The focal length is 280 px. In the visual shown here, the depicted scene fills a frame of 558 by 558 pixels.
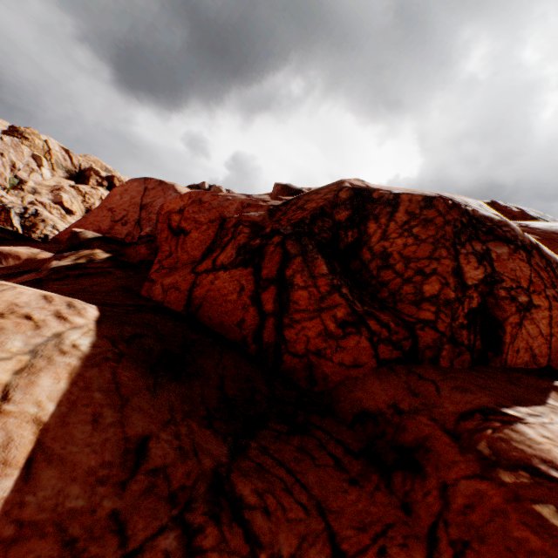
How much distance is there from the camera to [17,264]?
18.0 meters

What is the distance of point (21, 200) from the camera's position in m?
38.5

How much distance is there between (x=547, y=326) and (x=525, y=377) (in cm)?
233

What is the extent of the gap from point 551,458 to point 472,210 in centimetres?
739

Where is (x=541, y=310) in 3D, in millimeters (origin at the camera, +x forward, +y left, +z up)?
(9117, -8590, -1040)

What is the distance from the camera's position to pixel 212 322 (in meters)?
10.6

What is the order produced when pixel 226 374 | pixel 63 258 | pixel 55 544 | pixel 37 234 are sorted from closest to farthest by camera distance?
pixel 55 544
pixel 226 374
pixel 63 258
pixel 37 234

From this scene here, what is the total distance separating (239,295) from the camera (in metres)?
10.3

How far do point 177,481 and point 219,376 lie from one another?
2900mm

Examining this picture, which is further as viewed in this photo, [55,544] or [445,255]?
[445,255]

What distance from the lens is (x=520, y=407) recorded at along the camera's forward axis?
6.54 m

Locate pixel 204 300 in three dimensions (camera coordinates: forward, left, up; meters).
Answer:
(10.80, 2.89, -0.83)

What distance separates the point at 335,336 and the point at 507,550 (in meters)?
5.26

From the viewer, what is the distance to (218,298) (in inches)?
415

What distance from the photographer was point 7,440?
12.8 feet

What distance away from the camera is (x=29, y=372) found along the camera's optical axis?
4633 mm

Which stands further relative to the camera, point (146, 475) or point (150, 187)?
point (150, 187)

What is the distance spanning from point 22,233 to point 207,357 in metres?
33.2

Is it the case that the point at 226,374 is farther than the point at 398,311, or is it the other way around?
the point at 398,311

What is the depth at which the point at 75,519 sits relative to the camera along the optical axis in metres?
3.69

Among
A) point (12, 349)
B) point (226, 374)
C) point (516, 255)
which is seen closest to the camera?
point (12, 349)

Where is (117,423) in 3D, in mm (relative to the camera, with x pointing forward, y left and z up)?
(4707, 2729, -2434)

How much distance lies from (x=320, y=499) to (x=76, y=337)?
18.8 ft
